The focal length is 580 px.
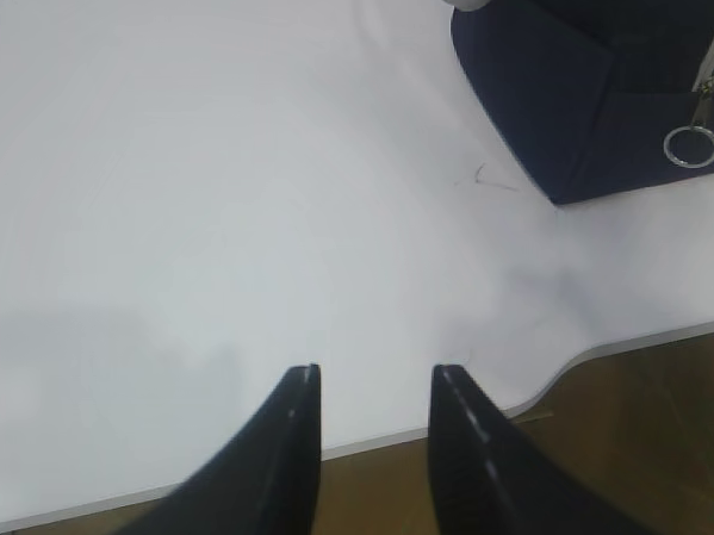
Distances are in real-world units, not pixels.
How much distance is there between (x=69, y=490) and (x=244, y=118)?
32.9cm

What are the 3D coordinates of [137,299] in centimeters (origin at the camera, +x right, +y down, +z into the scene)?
(-15.9, 2.3, 42.9)

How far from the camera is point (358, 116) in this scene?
0.524 meters

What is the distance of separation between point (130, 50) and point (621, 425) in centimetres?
98.3

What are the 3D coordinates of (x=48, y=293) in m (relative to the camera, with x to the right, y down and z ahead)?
(-0.227, 0.019, 0.438)

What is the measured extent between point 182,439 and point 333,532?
26.60 inches

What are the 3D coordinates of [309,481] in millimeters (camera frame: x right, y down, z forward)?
(-8, 37, 103)

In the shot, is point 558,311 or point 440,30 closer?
point 558,311

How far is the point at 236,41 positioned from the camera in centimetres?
60.5

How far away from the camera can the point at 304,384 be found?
106 mm

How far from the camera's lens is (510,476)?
7.8 cm

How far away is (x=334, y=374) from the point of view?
38.3 cm

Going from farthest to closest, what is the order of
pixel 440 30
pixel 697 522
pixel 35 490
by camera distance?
pixel 697 522 → pixel 440 30 → pixel 35 490

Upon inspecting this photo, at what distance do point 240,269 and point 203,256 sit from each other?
0.033 meters

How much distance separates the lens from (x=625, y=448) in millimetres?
1044

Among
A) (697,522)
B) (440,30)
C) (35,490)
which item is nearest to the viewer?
(35,490)

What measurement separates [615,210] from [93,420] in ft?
1.284

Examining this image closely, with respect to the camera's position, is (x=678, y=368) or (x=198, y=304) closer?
(x=198, y=304)

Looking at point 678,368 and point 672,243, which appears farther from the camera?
point 678,368

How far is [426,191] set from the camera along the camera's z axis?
18.37 inches

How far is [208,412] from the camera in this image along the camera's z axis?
37.5 cm

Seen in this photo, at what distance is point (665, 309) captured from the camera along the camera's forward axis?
1.282 feet

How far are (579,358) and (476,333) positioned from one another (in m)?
0.067
